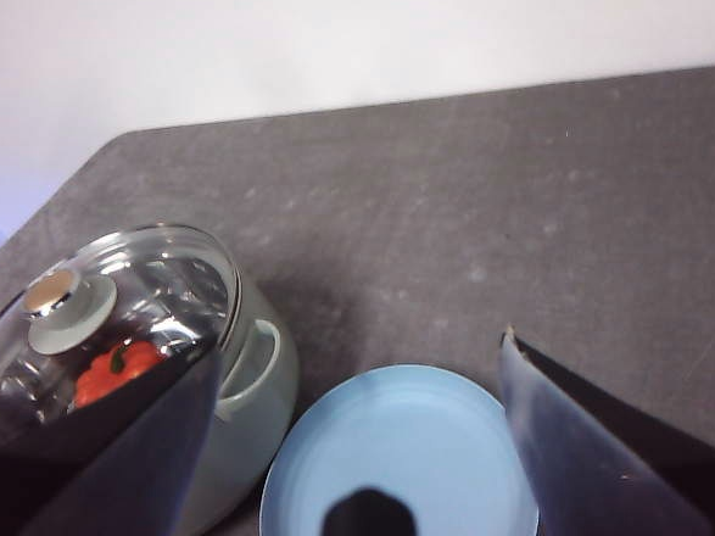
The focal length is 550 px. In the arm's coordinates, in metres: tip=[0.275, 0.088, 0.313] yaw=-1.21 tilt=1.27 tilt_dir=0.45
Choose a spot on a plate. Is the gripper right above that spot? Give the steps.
Plate: at (400, 451)
Spot straight below the gripper: below the picture
Offset right in the picture ≈ -0.045 m
Offset up in the picture ≈ 0.143 m
Picture right, in the arm's axes = (cos(yaw), sin(yaw)) = (cos(-1.21), sin(-1.21)) = (0.353, -0.936)
Picture up, in the arm's axes = (-sin(yaw), cos(yaw)) = (0.936, 0.353)
Move = offset right × picture right + offset up × picture up = -0.045 × (0.353, -0.936) + 0.143 × (0.936, 0.353) = (0.118, 0.093) m
Target = tip + move = (0.275, 0.088) + (0.118, 0.093) = (0.393, 0.181) m
Length of the move = √(0.118² + 0.093²) = 0.150 m
Lined up (within 0.02 m)? 0.150 ≥ 0.02, so no
